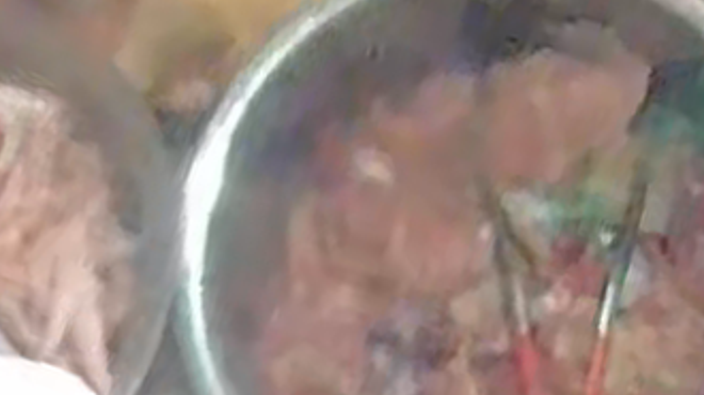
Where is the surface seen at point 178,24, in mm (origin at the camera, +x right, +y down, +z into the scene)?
(-102, -102, 977)

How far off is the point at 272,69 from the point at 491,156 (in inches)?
5.10

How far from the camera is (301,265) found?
2.987 ft

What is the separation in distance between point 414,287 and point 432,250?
0.022 m

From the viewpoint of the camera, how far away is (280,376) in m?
0.897

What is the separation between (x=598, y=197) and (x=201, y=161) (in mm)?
217

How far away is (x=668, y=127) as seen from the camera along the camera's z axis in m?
0.884

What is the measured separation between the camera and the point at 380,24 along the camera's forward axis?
0.904m

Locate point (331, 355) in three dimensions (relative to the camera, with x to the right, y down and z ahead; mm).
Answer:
(-11, 86, 890)

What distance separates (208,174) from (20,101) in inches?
4.42

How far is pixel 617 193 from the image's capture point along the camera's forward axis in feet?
2.895

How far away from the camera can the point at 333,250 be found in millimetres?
903

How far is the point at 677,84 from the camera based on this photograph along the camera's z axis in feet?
2.894

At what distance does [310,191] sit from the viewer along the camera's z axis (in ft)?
3.014

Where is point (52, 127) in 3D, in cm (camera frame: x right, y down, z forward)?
(-16.4, -3.9, 91.0)

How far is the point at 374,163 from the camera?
2.974ft

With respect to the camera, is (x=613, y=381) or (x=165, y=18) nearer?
(x=613, y=381)

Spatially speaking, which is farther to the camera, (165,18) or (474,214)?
(165,18)

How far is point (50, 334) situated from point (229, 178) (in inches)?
5.23
